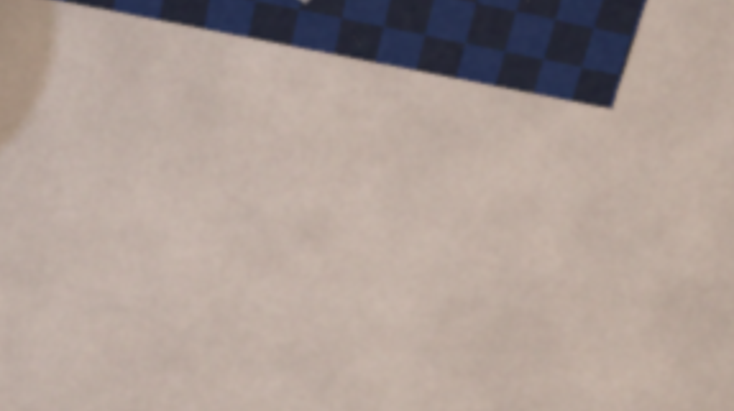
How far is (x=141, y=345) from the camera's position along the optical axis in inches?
15.87

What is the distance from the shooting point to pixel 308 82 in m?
0.368

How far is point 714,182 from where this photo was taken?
0.405 m

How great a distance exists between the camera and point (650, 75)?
1.255 ft

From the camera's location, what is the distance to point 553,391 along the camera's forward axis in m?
0.436

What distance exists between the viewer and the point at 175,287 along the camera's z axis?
394 millimetres

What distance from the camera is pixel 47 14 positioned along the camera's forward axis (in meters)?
0.347

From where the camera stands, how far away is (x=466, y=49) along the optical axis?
0.369m

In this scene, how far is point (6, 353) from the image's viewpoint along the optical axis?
0.397 meters
